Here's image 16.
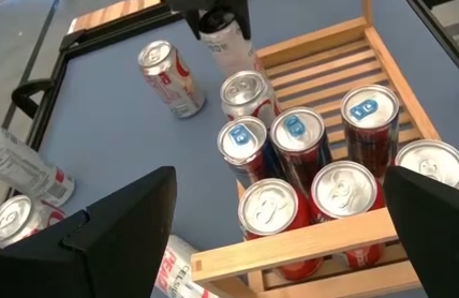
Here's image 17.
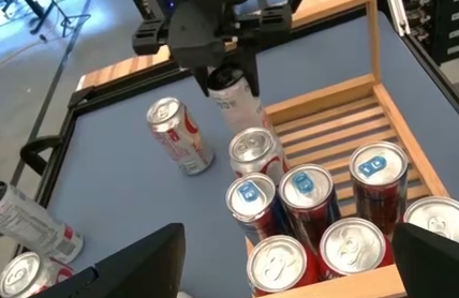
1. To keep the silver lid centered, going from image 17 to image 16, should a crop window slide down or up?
Up.
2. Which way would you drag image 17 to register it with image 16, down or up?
Up.
